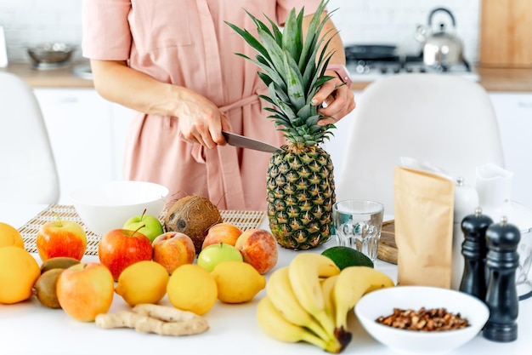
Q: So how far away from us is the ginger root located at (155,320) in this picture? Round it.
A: about 1.75 metres
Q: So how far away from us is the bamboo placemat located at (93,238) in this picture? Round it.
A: about 2.19 metres
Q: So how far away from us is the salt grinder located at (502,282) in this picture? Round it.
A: about 1.69 metres
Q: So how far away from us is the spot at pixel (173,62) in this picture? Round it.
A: about 2.56 metres
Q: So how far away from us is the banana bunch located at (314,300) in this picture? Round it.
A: about 1.69 metres
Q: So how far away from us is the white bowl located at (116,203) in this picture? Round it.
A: about 2.33 metres
